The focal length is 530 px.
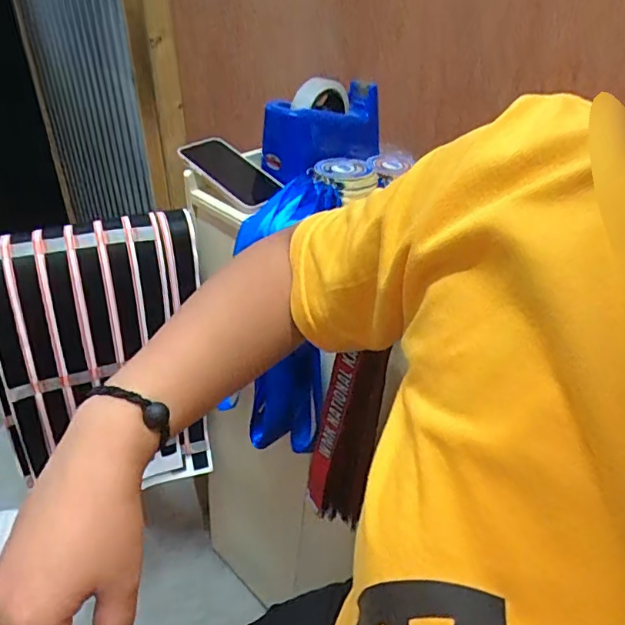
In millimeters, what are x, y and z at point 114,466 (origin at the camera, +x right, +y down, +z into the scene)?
(-108, 84, 291)

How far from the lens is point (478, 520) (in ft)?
0.651

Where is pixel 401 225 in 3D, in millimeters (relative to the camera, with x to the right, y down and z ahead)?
(46, -45, 275)

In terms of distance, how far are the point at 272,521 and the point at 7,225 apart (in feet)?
7.238

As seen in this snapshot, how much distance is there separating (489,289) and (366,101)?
645 millimetres

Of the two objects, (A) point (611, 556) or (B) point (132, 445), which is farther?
(B) point (132, 445)

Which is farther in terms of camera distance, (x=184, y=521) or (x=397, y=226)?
(x=184, y=521)

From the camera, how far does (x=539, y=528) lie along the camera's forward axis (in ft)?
0.602

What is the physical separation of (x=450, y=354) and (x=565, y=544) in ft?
0.262

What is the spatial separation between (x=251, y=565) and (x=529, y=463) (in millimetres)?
1008

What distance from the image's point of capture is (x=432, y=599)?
0.197 metres

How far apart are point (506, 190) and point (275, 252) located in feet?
0.715

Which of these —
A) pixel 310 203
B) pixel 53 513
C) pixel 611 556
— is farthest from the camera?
pixel 310 203

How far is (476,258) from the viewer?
222 millimetres

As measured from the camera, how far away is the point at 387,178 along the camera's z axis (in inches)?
28.56

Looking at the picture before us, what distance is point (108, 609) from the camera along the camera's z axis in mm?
279

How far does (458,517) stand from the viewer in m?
0.203

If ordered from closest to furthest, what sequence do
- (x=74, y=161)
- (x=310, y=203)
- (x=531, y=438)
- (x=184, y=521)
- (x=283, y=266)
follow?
(x=531, y=438) < (x=283, y=266) < (x=310, y=203) < (x=184, y=521) < (x=74, y=161)

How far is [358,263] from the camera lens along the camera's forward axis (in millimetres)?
310

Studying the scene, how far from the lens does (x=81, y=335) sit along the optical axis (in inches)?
27.20

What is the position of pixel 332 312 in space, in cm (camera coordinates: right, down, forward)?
(1.3, 0.0, 34.0)

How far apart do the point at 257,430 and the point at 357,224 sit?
1.374 feet

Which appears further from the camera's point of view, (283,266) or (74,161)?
(74,161)
